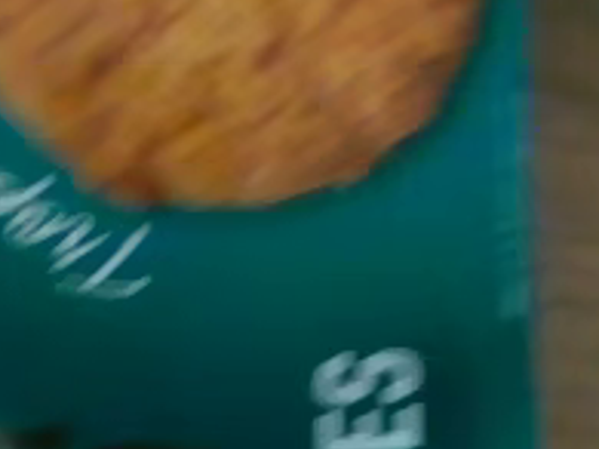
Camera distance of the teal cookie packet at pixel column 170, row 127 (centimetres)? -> About 10.7 cm.
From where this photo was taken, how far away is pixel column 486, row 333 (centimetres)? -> About 11.7 cm.
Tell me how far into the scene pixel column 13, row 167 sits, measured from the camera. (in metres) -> About 0.104 m.
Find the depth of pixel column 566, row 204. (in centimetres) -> About 16.4 cm.
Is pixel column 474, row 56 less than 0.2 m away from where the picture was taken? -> Yes.
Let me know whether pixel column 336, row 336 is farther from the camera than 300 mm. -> No.
